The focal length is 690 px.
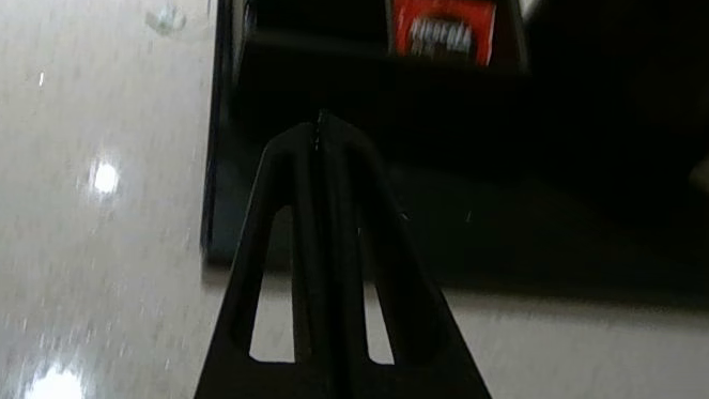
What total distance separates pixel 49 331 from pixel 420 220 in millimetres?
194

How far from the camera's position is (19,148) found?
34.2cm

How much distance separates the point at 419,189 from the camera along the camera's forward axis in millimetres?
390

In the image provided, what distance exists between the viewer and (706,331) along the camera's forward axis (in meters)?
0.381

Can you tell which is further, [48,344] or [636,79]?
[636,79]

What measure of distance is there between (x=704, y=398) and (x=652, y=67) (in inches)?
6.52

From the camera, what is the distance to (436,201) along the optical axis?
38.6 cm

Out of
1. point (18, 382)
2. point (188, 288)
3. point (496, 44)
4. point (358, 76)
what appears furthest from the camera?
point (496, 44)

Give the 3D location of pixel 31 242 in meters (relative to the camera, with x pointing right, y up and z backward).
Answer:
(-0.154, -0.021, -0.310)

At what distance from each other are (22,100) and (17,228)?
90mm

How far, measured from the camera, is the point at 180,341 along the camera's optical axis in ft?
0.983

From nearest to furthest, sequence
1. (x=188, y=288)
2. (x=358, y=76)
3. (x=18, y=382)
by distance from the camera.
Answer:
1. (x=18, y=382)
2. (x=188, y=288)
3. (x=358, y=76)

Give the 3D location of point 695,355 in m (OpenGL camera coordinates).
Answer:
(0.168, -0.078, -0.370)

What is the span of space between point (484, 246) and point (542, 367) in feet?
0.217

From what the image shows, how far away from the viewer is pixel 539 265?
0.372 meters

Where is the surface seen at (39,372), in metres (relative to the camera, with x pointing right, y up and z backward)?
(-0.132, -0.073, -0.273)

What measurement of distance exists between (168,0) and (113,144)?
0.463 ft

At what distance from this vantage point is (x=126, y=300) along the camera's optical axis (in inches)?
11.98

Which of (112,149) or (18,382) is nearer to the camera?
(18,382)

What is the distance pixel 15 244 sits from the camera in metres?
0.306

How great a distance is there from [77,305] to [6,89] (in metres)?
0.149

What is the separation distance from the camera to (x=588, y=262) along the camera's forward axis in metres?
0.382
